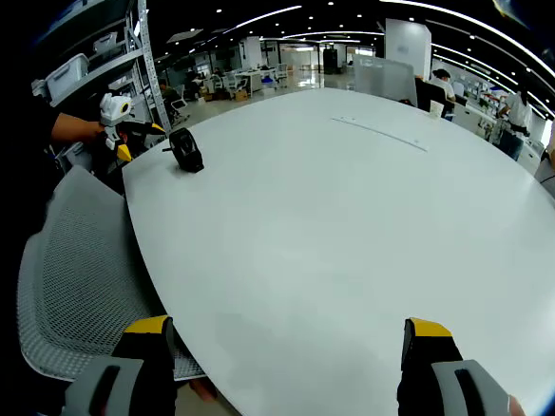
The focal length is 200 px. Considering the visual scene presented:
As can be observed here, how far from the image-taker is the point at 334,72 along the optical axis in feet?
14.949

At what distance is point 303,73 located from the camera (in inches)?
179.20

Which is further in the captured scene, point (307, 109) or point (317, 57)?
point (317, 57)

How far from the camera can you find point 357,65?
2.809 feet

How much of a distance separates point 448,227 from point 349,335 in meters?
0.205

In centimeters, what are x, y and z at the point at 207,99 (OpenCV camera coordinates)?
(-181.4, -279.3, 439.4)

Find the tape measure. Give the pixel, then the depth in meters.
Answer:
(187, 150), 0.379 meters

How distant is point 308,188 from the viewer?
290mm

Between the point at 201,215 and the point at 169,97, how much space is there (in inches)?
189.37

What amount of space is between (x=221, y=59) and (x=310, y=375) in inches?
258.92

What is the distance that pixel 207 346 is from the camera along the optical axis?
0.483ft

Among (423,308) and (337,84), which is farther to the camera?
(337,84)

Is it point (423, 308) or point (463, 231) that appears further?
point (463, 231)

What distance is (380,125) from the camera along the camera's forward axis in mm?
451

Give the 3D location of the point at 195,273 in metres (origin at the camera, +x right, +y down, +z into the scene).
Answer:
(-0.095, 0.073, 0.208)

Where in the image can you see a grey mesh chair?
(69, 274)

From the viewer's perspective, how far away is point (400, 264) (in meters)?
0.183

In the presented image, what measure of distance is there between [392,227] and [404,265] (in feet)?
0.181

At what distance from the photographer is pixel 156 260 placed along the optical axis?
8.91 inches
